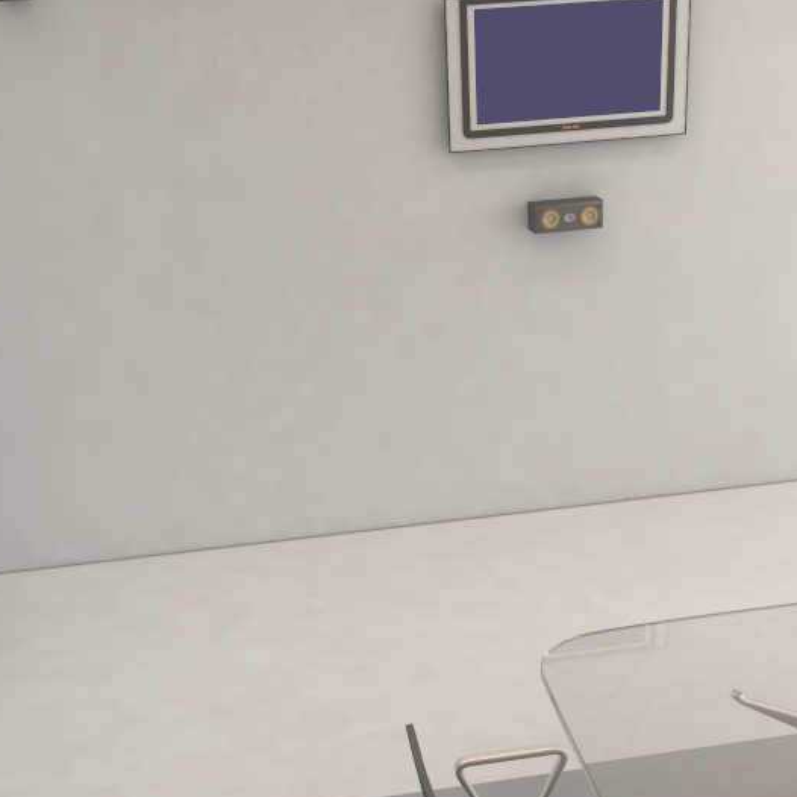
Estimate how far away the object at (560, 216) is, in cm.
568.0
